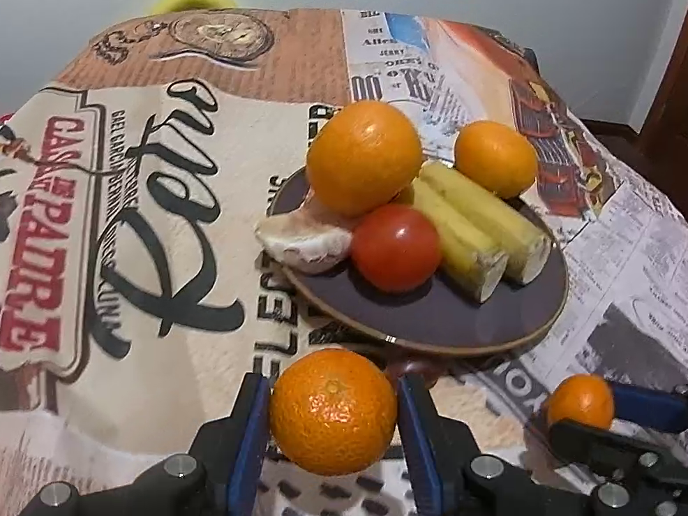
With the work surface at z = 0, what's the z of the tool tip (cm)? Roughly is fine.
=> I'd estimate 6 centimetres.
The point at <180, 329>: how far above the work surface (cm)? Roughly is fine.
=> It's 0 centimetres up.
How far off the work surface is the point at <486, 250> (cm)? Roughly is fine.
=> It's 3 centimetres up.
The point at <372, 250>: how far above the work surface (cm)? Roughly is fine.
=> It's 3 centimetres up.
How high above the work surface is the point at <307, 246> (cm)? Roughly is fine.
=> Its height is 3 centimetres.
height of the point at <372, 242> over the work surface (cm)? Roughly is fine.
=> It's 4 centimetres up.
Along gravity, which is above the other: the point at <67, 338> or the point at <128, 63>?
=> The point at <128, 63> is higher.
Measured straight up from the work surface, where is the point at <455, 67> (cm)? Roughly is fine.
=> Its height is 2 centimetres.
